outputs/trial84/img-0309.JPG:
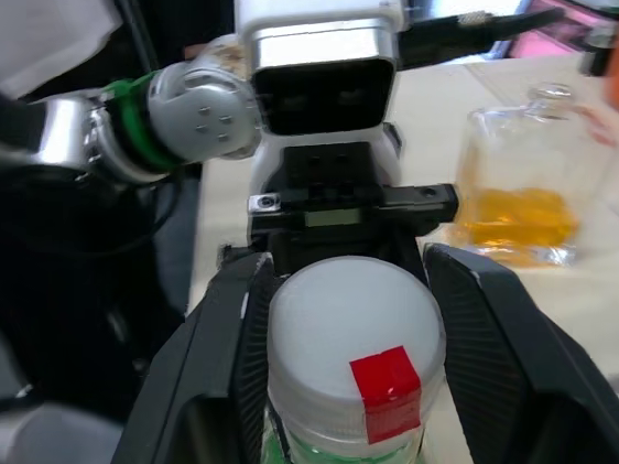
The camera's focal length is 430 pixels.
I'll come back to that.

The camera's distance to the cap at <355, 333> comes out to eight centimetres.
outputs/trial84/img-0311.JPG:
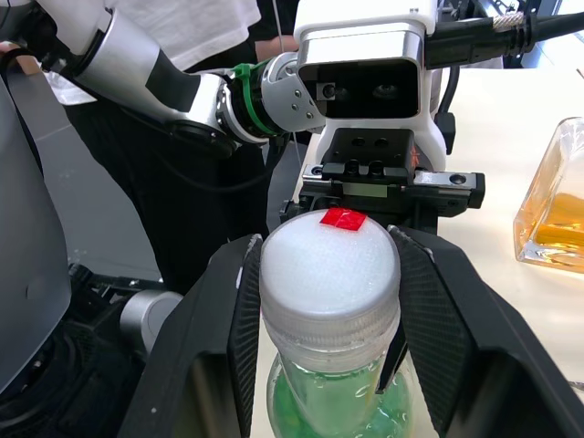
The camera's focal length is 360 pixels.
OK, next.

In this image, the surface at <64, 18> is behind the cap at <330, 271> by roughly fifteen centimetres.
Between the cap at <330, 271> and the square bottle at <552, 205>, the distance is twenty-seven centimetres.
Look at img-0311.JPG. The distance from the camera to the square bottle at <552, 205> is twenty-seven centimetres.
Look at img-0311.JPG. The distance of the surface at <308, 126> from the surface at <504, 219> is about twenty-two centimetres.
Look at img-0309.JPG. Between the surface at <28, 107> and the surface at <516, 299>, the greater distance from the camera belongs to the surface at <28, 107>.
